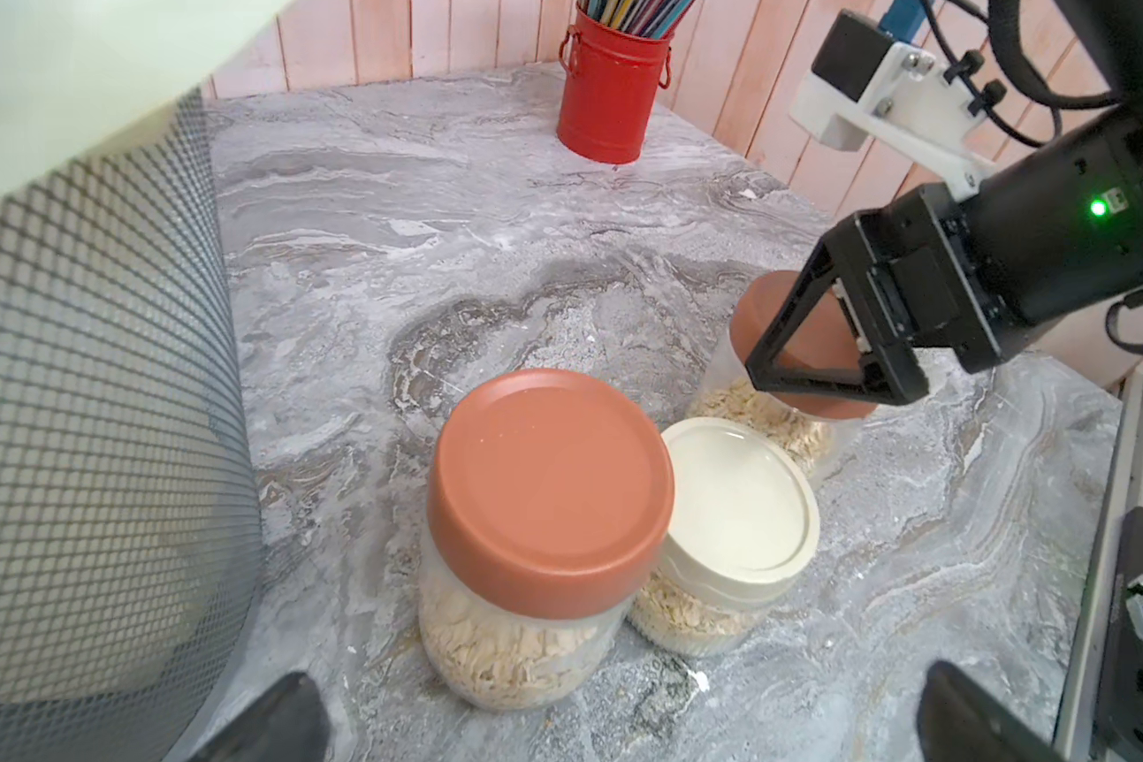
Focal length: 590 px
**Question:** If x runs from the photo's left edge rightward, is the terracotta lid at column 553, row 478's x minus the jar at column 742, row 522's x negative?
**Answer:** Yes.

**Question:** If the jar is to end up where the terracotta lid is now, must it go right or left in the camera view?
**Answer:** Left.

